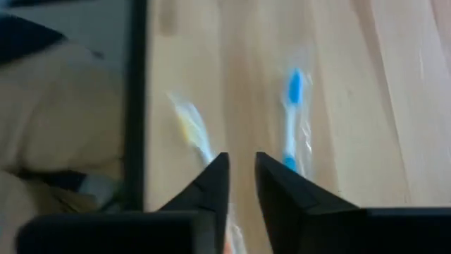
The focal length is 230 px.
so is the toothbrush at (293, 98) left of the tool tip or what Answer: Nope
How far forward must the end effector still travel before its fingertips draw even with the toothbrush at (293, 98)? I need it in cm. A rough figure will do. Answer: Around 7 centimeters to go.
